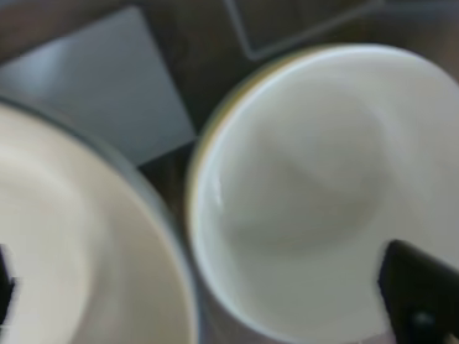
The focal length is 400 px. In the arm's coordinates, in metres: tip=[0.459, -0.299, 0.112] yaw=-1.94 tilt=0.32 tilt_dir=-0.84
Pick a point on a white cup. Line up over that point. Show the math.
White cup: pixel (334, 125)
Where the gripper would land: (165, 150)
Gap right in the image ≈ 0.076 m
Gap up in the image ≈ 0.018 m
Image right, in the arm's axes = (cos(yaw), sin(yaw)) = (cos(-1.94), sin(-1.94)) = (-0.361, -0.933)
Image up, in the arm's axes = (-sin(yaw), cos(yaw)) = (0.933, -0.361)
Move = gap right × image right + gap up × image up = 0.076 × (-0.361, -0.933) + 0.018 × (0.933, -0.361) = (-0.011, -0.077) m
New position = tip + move = (0.459, -0.299) + (-0.011, -0.077) = (0.448, -0.376) m
Length of the move = √((-0.011)² + (-0.077)²) = 0.078 m
Lined up before the move (within 0.02 m)? 0.078 ≥ 0.02, so no
